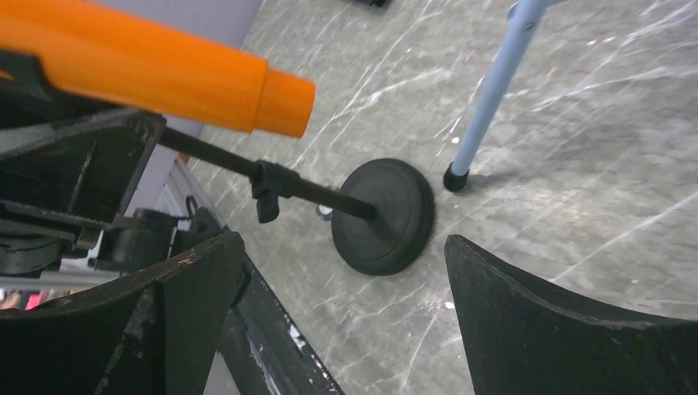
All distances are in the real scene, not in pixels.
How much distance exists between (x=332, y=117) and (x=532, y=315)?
39.1 cm

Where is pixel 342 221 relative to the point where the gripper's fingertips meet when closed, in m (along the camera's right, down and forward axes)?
(-0.007, 0.008, 0.216)

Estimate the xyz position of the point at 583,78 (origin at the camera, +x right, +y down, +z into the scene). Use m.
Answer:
(0.169, -0.087, 0.262)

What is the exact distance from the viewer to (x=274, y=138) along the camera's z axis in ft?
1.697

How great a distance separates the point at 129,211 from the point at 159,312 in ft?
2.475

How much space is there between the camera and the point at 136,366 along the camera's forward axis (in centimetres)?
7.9

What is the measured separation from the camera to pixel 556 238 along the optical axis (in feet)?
0.818

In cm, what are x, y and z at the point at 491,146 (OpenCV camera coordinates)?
(11.4, -4.1, 29.7)

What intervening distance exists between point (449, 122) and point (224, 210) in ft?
1.272

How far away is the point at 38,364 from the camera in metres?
0.056

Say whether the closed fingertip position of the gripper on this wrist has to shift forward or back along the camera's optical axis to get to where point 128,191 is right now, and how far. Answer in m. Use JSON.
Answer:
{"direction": "forward", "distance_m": 0.047}

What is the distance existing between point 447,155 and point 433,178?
0.024 metres

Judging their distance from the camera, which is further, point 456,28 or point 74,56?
point 456,28

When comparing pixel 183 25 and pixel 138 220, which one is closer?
pixel 138 220

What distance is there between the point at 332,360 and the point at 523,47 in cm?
31.4

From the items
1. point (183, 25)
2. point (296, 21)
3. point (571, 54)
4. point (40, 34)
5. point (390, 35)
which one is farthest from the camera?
point (183, 25)

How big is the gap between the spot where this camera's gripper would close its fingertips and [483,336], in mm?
66

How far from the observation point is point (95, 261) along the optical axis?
0.409m

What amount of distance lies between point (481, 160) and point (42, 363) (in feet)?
0.967

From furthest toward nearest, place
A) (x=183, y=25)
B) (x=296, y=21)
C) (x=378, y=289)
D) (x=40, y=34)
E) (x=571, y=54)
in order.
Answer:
(x=183, y=25) → (x=296, y=21) → (x=378, y=289) → (x=571, y=54) → (x=40, y=34)

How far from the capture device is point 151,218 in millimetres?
451

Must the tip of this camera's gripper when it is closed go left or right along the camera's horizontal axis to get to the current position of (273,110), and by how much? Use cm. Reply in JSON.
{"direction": "left", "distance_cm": 2.6}

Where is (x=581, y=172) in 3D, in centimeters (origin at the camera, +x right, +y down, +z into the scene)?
(15.9, -1.6, 24.9)

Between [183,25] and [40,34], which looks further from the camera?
[183,25]

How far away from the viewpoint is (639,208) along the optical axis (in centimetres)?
22.3

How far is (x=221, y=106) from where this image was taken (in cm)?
13.0

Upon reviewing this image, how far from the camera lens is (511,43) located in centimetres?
17.9
